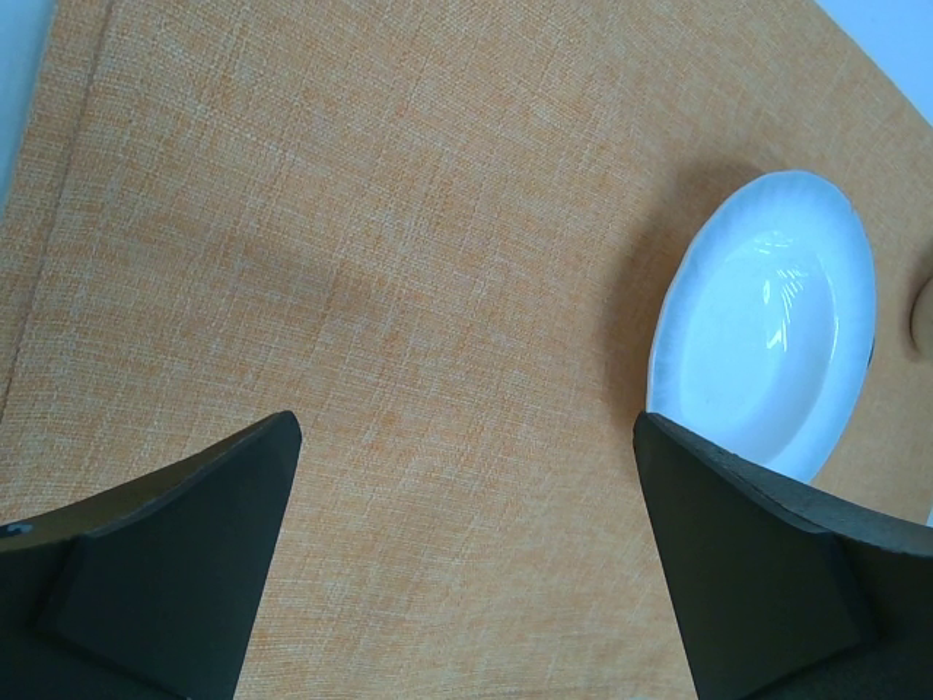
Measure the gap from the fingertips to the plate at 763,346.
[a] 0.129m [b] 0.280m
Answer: b
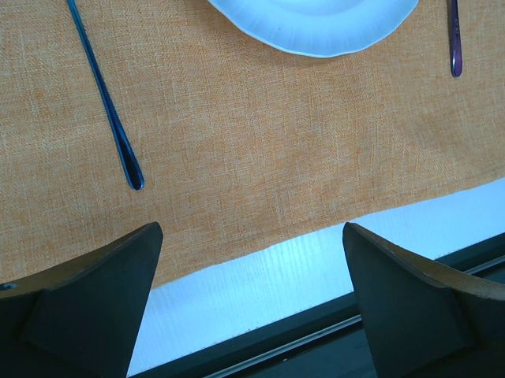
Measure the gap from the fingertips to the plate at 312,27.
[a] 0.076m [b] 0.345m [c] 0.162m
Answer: c
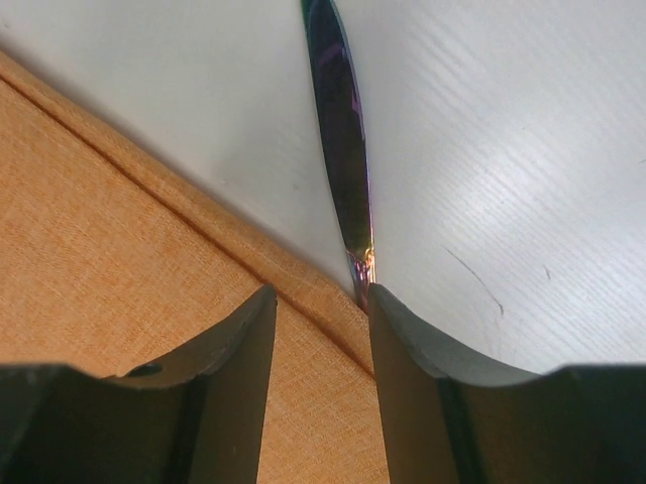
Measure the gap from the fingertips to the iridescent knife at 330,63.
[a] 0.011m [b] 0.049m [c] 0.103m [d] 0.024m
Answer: c
